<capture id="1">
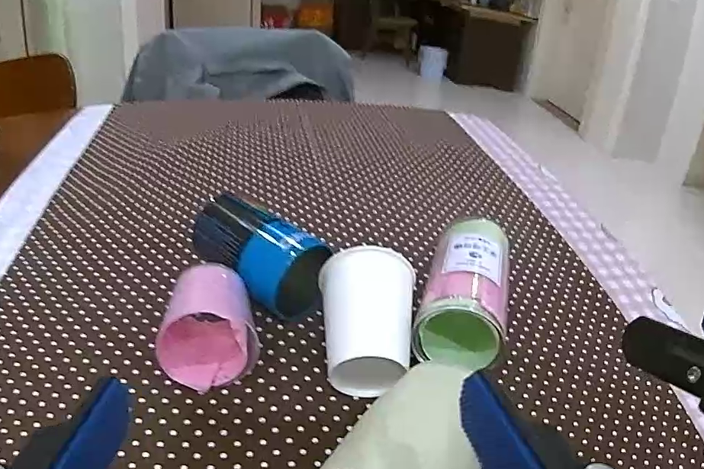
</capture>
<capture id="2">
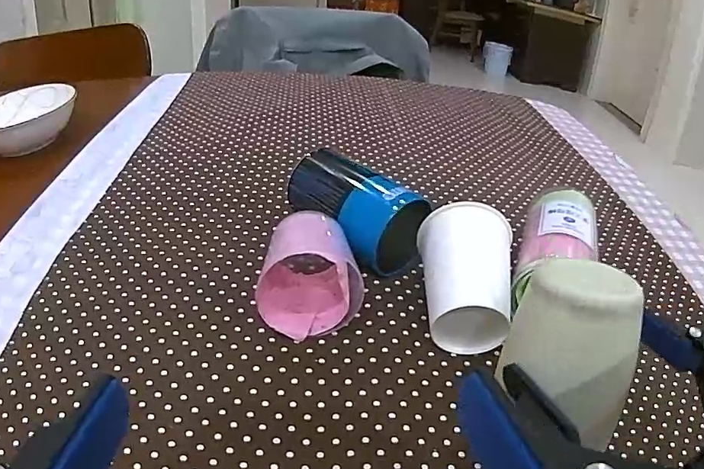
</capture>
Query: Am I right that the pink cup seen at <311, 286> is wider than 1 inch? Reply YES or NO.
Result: YES.
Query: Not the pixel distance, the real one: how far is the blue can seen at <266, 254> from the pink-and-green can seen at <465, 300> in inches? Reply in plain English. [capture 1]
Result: The actual distance between the blue can seen at <266, 254> and the pink-and-green can seen at <465, 300> is close to 5.7 inches.
